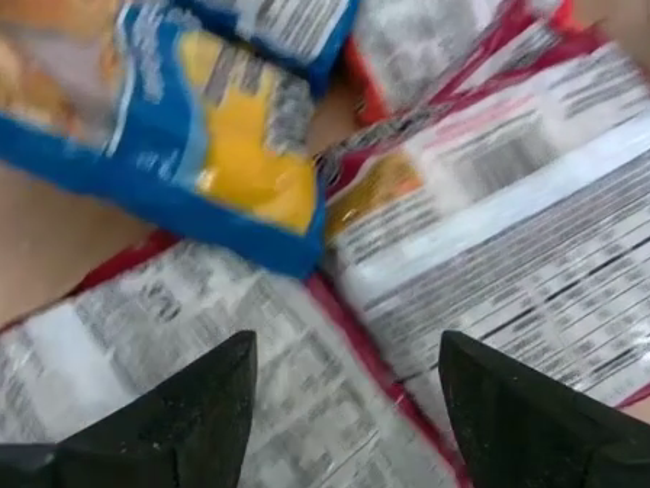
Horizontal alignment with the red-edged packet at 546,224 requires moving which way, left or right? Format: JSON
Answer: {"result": "right"}
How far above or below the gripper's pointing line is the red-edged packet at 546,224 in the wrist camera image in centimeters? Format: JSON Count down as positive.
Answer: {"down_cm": -2.1}
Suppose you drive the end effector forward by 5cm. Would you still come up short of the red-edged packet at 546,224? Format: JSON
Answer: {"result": false}
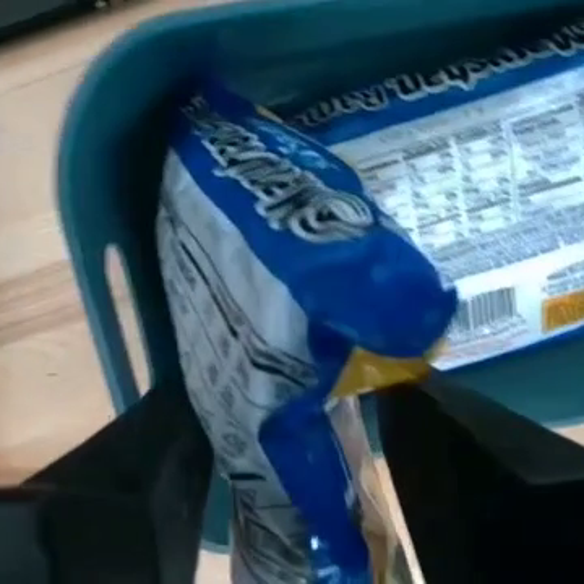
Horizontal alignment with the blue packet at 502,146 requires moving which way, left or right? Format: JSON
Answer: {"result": "right"}
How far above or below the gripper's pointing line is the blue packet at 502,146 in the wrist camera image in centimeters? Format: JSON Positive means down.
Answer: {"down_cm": -4.2}
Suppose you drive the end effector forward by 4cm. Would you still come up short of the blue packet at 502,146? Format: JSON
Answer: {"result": true}
